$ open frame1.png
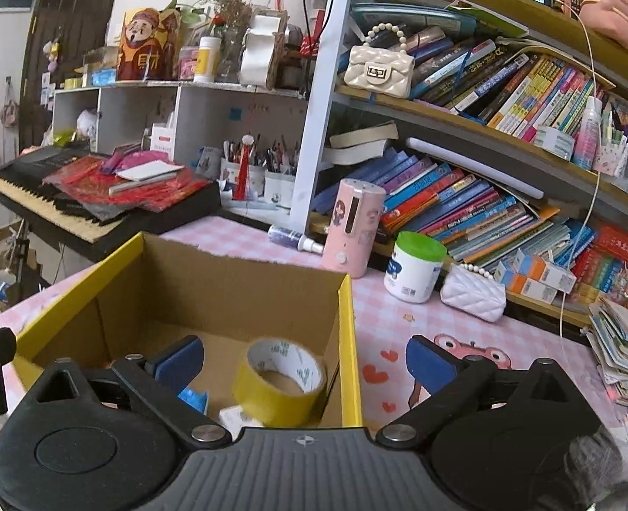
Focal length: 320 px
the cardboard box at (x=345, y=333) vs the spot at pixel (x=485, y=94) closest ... cardboard box at (x=345, y=333)
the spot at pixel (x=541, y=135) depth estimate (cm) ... 46.0
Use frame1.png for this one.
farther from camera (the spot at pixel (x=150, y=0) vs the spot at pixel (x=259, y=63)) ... spot at pixel (x=150, y=0)
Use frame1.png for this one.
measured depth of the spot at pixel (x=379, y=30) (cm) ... 50.4
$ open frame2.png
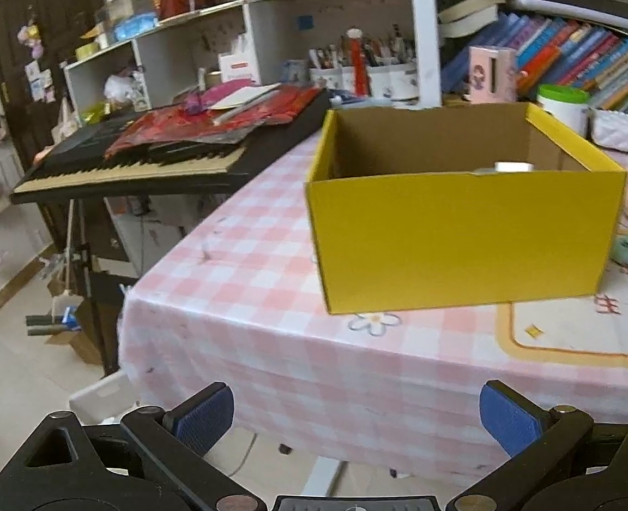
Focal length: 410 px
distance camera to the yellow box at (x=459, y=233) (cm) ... 27.4
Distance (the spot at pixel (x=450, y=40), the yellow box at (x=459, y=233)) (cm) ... 64.1
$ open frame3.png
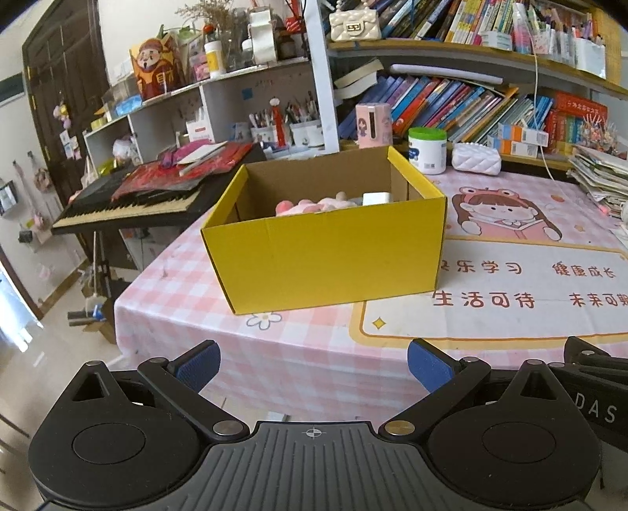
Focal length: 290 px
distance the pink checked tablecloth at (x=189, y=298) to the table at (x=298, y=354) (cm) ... 17.8
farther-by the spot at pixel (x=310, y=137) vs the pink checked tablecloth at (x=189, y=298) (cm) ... 52.8
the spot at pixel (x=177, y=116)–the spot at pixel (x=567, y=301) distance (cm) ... 143.5
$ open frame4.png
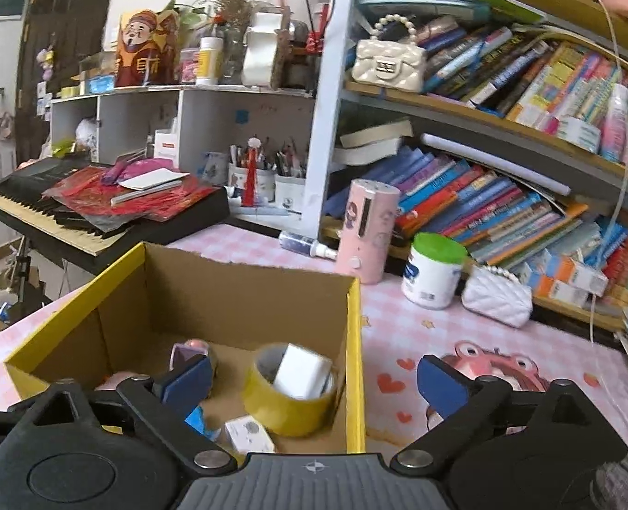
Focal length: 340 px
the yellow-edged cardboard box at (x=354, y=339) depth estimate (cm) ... 25.6
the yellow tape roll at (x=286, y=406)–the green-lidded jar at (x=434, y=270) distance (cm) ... 33.5
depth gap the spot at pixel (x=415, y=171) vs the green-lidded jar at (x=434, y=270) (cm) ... 14.0
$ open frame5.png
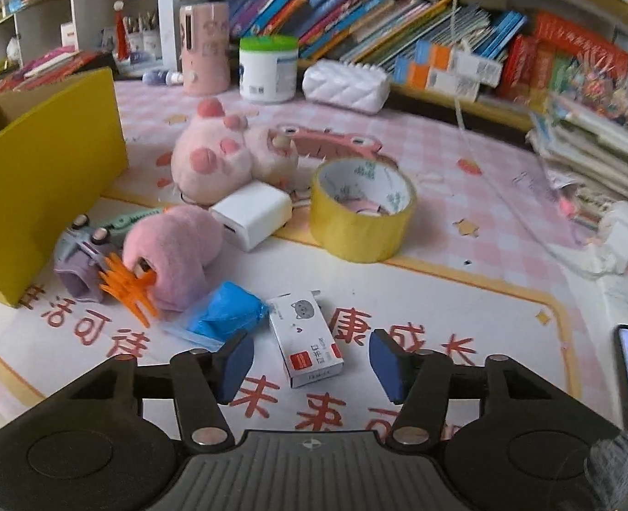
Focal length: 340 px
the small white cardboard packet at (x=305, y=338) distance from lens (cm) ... 18.9
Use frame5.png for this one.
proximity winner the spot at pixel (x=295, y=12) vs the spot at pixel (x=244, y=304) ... spot at pixel (x=244, y=304)
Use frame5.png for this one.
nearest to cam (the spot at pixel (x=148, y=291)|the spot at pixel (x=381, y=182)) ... spot at pixel (x=148, y=291)
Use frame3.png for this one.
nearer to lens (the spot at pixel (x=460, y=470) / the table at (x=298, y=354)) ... spot at pixel (x=460, y=470)
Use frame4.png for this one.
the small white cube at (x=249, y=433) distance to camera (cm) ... 26.4
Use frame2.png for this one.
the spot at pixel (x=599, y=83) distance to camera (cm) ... 62.3
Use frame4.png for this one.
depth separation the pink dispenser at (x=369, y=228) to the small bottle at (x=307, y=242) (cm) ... 10.3
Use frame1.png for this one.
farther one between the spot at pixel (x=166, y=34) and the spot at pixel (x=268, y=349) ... spot at pixel (x=166, y=34)
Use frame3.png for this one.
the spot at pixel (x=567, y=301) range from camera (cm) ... 26.8
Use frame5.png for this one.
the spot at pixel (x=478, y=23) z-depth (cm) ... 43.6
